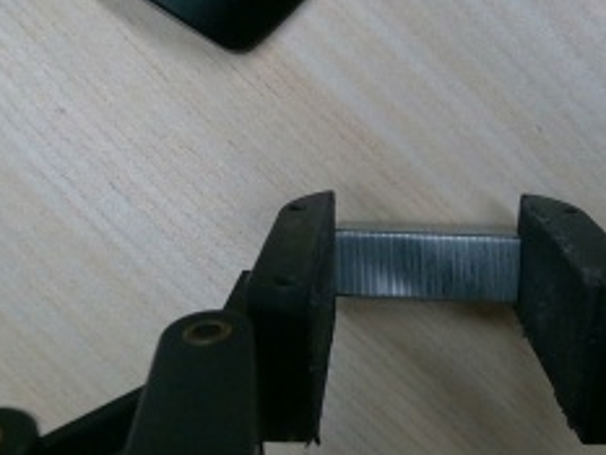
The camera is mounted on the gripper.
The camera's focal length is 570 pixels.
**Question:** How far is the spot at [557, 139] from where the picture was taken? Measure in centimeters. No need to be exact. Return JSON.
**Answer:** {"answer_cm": 11}

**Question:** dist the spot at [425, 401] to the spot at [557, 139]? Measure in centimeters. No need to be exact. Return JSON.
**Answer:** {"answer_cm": 6}

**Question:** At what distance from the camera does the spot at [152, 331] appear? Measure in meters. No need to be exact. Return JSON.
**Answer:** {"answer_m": 0.12}

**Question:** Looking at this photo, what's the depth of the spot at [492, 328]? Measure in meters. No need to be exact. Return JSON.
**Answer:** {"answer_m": 0.11}

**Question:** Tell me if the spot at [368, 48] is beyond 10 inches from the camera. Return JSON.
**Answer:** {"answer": false}

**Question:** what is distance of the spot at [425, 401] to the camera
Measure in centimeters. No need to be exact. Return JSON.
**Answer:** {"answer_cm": 12}

